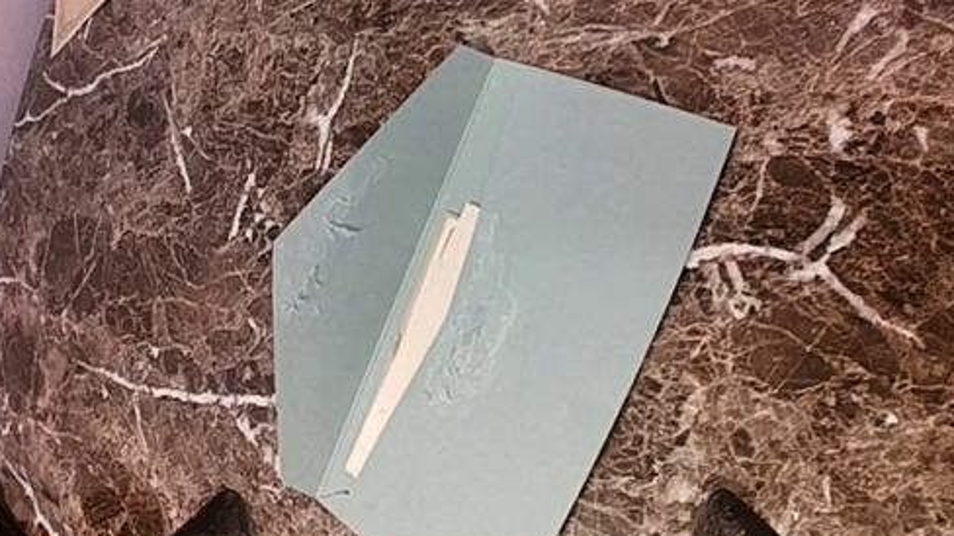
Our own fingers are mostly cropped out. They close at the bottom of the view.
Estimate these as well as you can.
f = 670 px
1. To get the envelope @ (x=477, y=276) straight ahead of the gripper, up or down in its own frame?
down
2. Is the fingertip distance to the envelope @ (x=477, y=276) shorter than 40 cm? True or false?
true
